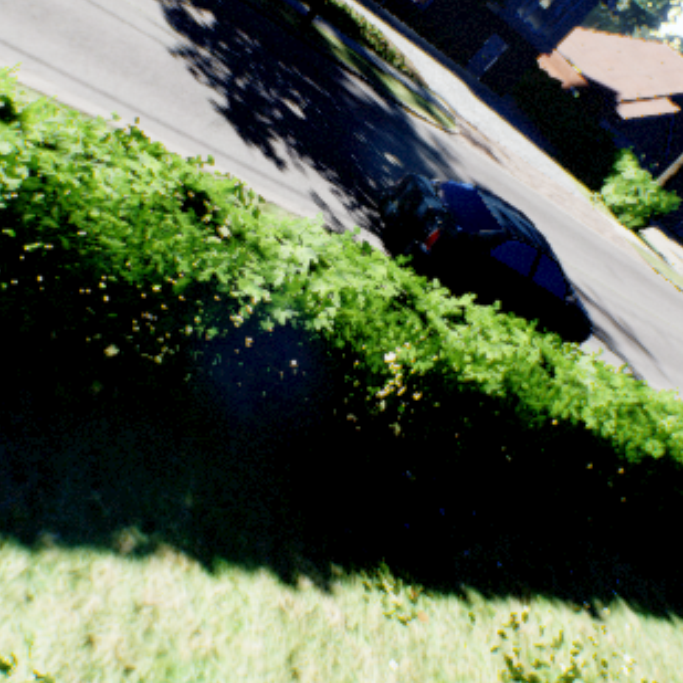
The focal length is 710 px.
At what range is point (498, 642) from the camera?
7.01 metres

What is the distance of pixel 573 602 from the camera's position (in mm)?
8308

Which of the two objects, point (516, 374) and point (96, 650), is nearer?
point (96, 650)

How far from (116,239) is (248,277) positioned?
3.25 ft

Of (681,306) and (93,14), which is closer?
(93,14)

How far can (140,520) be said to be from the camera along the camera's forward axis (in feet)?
17.2

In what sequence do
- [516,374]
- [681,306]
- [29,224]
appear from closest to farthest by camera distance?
[29,224], [516,374], [681,306]

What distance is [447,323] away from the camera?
7.09 m

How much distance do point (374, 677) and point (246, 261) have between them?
3.30 metres

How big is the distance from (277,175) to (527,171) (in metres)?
16.7

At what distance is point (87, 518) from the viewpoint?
16.4 ft

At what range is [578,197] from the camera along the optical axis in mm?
28894

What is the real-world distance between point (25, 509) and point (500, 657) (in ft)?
14.6

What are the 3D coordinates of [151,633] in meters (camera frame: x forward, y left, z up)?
(4.80, 1.20, -1.79)

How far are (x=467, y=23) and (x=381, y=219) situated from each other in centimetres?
2458

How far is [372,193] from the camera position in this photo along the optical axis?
509 inches

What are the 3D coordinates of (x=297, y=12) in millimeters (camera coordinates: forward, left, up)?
(18530, 1232, 9225)

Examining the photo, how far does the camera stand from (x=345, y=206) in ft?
38.3

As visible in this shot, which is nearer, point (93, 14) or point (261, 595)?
point (261, 595)

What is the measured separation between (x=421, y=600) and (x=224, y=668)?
88.4 inches

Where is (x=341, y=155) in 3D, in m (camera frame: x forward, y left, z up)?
(13.21, 0.00, 3.65)

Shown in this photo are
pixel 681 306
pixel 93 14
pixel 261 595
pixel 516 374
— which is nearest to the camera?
pixel 261 595

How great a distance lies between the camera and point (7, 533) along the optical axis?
457cm
